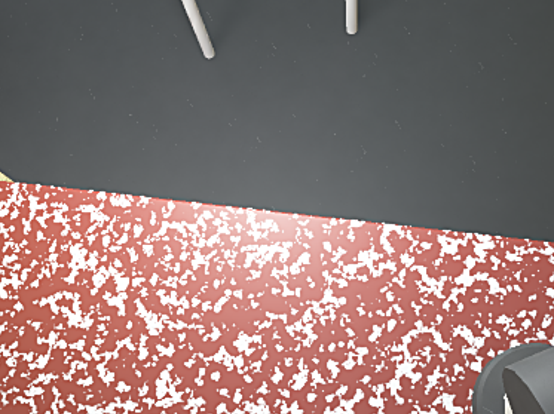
Operator: In this picture, how far from the camera is pixel [367, 60]? No need to be exact.
Robot: 165 centimetres.
Operator: In this picture, how far from the camera is pixel [263, 217]? No need to be exact.
Robot: 71 centimetres.
Operator: In this picture, how far from the camera is pixel [352, 67]? No need to be exact.
Robot: 164 centimetres.
Operator: In this picture, how far from the camera is pixel [514, 376]? No need to be exact.
Robot: 44 centimetres.
